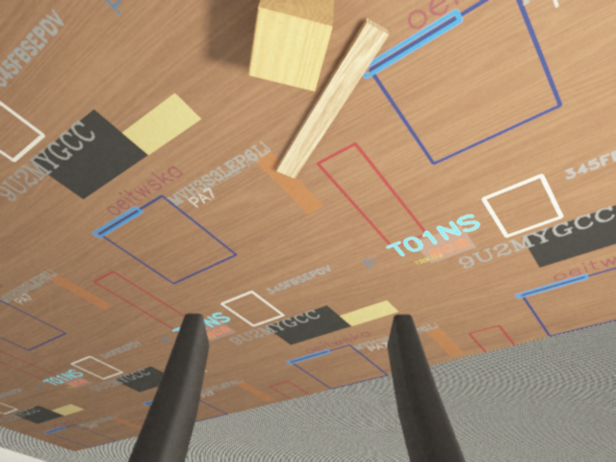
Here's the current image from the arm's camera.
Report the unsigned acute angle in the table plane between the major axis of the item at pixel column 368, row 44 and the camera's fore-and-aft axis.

roughly 23°

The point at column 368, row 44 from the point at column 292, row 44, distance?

roughly 2.9 inches

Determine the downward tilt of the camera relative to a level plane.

roughly 42°

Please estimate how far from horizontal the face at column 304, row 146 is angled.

roughly 0°

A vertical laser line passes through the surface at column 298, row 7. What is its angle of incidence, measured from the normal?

roughly 90°

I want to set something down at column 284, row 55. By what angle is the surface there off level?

roughly 0°

